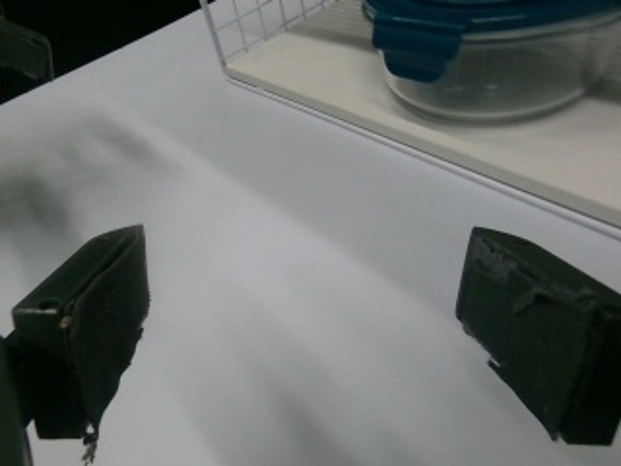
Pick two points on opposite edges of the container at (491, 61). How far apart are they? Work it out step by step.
True size ≈ 12.7 cm
Opposite edges: (383, 61), (608, 61)
Apparent size = 608 − 383 = 225 px
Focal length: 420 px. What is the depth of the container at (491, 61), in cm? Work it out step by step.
Distance from the camera = focal length × true size ÷ apparent size = 420 × 12.7 ÷ 225 = 23.7 cm
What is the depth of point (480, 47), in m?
0.207
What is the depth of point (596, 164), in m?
0.205
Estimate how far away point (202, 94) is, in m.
0.387
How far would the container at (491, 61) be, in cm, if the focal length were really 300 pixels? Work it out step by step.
Distance from the camera = focal length × true size ÷ apparent size = 300 × 12.7 ÷ 225 = 16.9 cm
